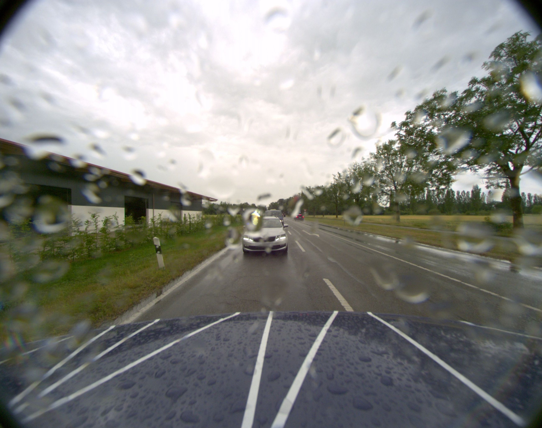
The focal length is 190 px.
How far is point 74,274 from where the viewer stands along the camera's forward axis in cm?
639

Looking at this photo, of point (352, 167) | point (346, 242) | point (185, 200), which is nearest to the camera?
point (346, 242)

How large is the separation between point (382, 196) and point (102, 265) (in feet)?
107

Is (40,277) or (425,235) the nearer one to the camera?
(40,277)

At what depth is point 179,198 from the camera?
48500 mm

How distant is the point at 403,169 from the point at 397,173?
15.1 ft

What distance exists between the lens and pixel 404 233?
610 inches

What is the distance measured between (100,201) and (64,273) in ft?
86.3

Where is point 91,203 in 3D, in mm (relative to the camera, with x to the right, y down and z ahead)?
(-23601, -1677, 24918)

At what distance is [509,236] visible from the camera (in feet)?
42.9

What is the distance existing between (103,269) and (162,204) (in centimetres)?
3797

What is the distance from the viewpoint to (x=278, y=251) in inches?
279

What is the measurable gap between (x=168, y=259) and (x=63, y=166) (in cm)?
2469

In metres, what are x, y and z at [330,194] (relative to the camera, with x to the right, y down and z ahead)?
(15.64, -5.79, 51.33)

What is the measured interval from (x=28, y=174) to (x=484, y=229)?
42258mm

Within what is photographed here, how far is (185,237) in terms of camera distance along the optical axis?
15112mm

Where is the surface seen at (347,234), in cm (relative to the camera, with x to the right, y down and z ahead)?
(571, 140, 1440)

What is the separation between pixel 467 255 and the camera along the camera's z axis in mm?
7502

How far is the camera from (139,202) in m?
64.9

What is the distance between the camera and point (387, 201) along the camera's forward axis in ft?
97.4

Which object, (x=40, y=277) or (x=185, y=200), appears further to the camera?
(x=185, y=200)

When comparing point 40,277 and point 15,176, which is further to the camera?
point 15,176

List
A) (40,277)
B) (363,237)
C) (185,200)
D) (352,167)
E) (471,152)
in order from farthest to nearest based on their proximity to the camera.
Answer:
(185,200) > (352,167) > (471,152) > (363,237) > (40,277)
